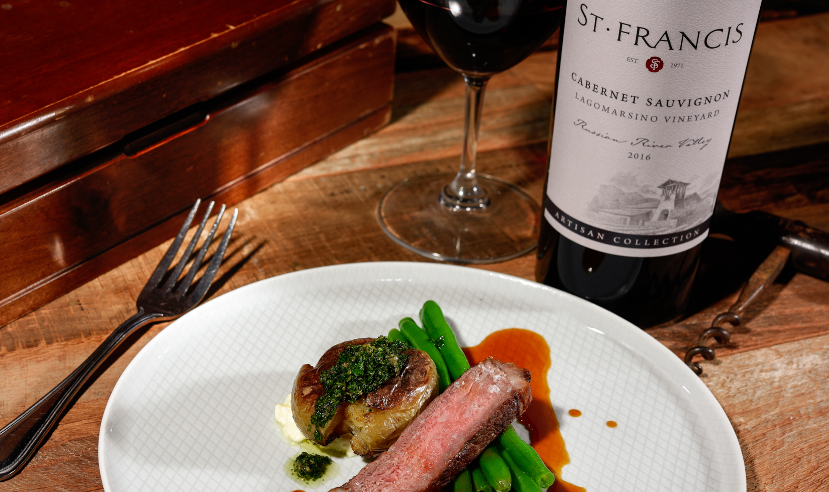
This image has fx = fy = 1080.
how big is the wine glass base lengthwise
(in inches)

3.2

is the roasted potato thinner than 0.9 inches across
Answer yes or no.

No

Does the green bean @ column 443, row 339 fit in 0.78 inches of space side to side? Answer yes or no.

Yes

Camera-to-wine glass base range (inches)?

21.6

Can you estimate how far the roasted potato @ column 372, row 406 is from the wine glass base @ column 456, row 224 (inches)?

6.7

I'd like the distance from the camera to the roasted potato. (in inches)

15.6

